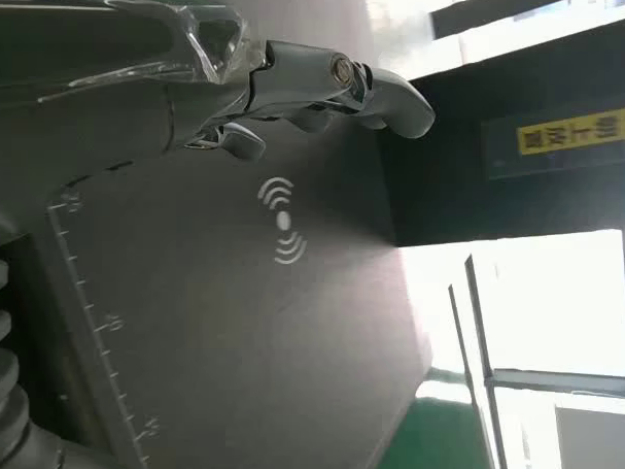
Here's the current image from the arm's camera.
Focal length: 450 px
- Which lies at a shorter distance from the camera: the spot at (67, 419) or the spot at (250, 168)?
= spot at (67, 419)
- Give me the direct distance from the spot at (98, 372) to the spot at (40, 316). Use mm.
= 25
- Quick one: depth of the spot at (32, 325) (mm)?
= 130
- How far is the spot at (224, 160) located from the spot at (32, 325) (mm)?
= 95
- Which of the spot at (224, 160) or the spot at (98, 372) is the shorter distance from the camera?
= spot at (98, 372)
- Find the distance between the spot at (40, 316) and the camera. Use mm.
= 131
